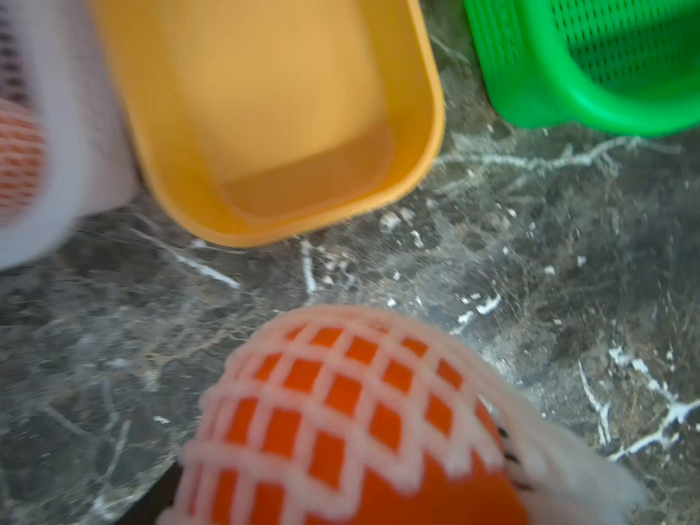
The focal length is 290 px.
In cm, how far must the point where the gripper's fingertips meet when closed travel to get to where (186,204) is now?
13.5

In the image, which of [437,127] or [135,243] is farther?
[135,243]

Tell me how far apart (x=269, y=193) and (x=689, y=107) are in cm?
23.5

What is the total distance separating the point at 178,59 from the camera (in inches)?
7.96

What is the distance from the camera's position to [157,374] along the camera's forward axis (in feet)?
0.726

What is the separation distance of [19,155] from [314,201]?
6.65 inches

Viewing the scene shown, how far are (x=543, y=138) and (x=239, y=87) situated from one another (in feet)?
0.785

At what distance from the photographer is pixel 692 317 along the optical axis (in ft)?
0.824

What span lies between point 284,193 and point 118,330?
0.506ft

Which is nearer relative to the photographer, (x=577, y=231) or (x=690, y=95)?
(x=690, y=95)

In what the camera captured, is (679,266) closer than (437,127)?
No

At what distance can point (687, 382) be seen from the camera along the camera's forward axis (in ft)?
0.832

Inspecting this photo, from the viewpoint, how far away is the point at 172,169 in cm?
16.5

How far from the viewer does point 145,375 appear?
0.221 m

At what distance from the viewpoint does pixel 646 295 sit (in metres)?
0.247

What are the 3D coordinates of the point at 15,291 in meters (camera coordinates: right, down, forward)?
(-0.240, 0.019, 0.211)

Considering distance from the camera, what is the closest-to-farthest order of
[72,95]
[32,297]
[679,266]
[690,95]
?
[72,95] → [690,95] → [32,297] → [679,266]

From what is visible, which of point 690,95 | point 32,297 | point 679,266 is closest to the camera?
point 690,95

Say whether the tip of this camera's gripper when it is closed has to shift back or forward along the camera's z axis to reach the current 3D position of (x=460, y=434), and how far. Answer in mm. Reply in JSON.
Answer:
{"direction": "back", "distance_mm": 44}

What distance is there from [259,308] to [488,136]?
0.717 feet

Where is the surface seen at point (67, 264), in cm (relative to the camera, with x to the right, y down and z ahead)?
(-20.4, 0.1, 21.3)

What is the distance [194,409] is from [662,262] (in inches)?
15.51

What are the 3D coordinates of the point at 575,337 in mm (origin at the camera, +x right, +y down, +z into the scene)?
(186, 58, 244)

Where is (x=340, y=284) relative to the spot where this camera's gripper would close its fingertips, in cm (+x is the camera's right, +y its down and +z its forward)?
(-0.8, -3.3, 13.2)

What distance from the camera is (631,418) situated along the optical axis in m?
0.251

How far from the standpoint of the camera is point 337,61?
215 millimetres

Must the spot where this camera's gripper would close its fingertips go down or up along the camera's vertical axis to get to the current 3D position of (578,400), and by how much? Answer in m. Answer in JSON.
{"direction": "down", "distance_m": 0.059}
